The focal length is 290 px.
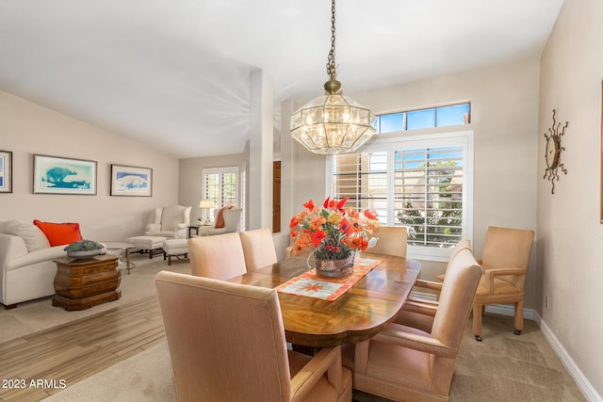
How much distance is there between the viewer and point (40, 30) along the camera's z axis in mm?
3102

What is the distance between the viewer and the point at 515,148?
3.11 meters

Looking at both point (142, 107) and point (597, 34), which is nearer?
point (597, 34)

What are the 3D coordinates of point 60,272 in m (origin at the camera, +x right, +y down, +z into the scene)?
(-2.72, 0.81, 3.33)

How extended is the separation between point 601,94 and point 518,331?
2069 mm

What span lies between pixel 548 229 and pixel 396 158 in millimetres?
1679

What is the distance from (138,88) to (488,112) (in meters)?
4.60

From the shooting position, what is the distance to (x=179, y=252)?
5.43 m

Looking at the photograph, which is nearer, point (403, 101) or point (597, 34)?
point (597, 34)

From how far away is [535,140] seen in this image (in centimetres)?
304

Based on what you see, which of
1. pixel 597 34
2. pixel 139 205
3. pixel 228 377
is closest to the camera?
pixel 228 377

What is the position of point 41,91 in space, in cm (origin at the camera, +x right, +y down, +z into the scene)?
(-418, -176, 474)

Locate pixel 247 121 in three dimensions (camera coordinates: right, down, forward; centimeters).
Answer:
(-100, -146, 543)

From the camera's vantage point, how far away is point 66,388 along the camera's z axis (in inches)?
75.5

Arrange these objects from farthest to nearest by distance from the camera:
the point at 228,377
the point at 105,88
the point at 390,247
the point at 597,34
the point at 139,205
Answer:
the point at 139,205 → the point at 105,88 → the point at 390,247 → the point at 597,34 → the point at 228,377

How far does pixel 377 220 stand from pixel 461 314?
844 millimetres

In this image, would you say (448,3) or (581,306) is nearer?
(581,306)

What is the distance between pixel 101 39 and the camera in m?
3.14

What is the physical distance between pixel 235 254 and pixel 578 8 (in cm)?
301

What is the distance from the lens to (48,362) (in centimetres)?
221

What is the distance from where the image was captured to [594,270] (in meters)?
1.80

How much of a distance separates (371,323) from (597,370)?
1.61 m

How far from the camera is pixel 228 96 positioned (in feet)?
14.1
